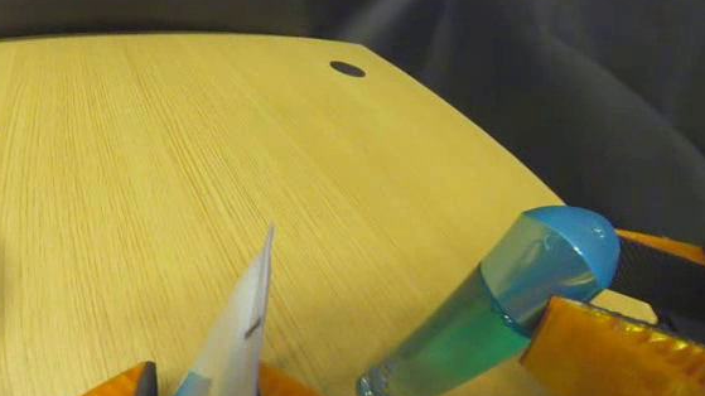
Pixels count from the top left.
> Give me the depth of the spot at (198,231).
8.8in.
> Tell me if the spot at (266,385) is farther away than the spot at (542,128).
No.
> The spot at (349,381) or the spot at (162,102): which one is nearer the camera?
The spot at (349,381).
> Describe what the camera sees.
A light wood-grain surface fills most of the view, with dark material behind it. A bottle with a blue cap and blue-green contents leans at the lower right, next to an orange gripper part. A pale pointed object sticks up near the bottom, with more orange showing beside it.
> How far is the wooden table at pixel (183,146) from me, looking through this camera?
11.2in.
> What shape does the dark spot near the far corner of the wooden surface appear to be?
It looks like an oval.
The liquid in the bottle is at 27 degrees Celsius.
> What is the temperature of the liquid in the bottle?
27 degrees Celsius
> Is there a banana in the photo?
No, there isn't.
